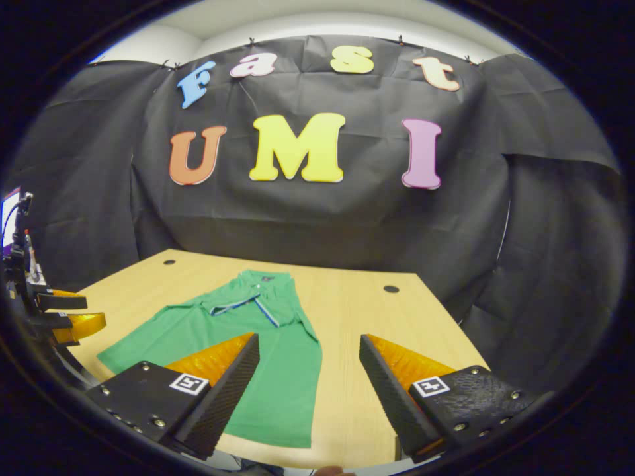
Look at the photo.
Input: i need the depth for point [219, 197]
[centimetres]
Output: 77.0 cm
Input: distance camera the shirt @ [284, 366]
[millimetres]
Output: 301 mm
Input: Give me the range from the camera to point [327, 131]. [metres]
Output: 0.698 m
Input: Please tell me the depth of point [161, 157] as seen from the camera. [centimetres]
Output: 69.6 cm
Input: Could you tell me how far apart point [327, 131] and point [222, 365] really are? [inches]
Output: 32.0 in
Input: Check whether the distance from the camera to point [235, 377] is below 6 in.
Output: Yes
